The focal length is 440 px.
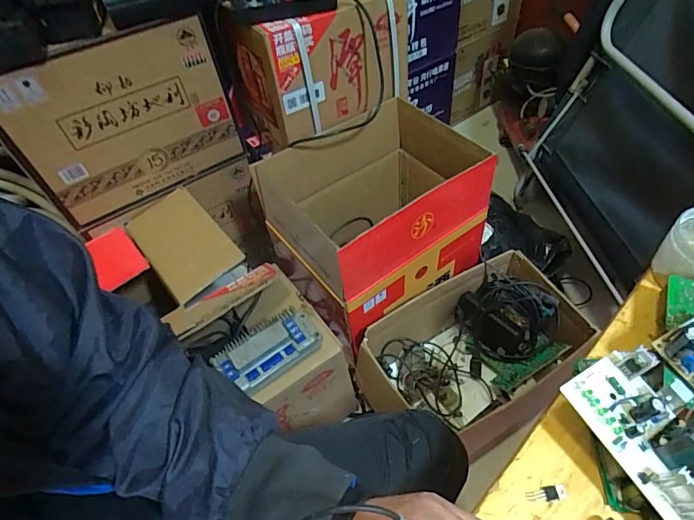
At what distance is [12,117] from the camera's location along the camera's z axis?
0.733m

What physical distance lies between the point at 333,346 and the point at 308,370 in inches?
2.09

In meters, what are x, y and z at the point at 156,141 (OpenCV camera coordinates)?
(-0.361, -0.228, 0.884)

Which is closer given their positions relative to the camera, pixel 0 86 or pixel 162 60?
pixel 0 86

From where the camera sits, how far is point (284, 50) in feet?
2.484

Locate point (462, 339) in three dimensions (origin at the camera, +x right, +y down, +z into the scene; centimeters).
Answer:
(25.8, 17.6, 95.9)

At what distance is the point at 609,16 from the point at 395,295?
2.209 feet

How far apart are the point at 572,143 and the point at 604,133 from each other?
75 millimetres

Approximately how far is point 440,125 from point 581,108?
333 mm

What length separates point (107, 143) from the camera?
2.751 ft

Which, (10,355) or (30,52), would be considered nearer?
(10,355)

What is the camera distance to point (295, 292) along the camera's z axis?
78.8cm

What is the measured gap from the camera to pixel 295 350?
2.283ft

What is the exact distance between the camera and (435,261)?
2.877 ft

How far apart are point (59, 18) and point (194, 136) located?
0.900 feet

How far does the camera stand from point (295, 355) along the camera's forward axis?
2.283ft

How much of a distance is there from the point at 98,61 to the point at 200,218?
306 millimetres

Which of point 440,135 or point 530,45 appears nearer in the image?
point 440,135

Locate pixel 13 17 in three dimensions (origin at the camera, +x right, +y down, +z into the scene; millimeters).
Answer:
(-468, -343, 669)

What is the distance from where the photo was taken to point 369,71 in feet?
2.859

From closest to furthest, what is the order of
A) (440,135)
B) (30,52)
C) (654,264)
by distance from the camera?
(654,264), (30,52), (440,135)

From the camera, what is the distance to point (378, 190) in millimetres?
1081

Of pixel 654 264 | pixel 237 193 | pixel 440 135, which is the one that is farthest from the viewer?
pixel 237 193
